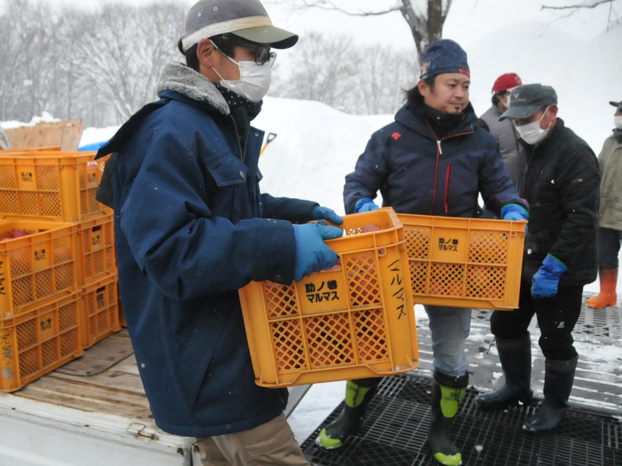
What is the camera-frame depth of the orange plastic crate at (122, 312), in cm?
470.7
